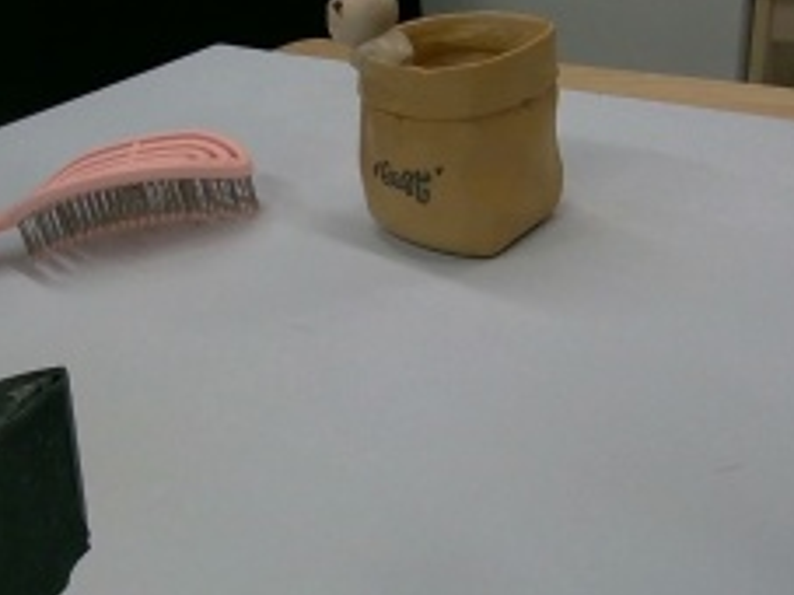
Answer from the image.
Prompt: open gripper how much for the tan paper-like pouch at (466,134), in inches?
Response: Something like 3.0 inches.

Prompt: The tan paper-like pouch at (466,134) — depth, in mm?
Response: It's about 274 millimetres away.

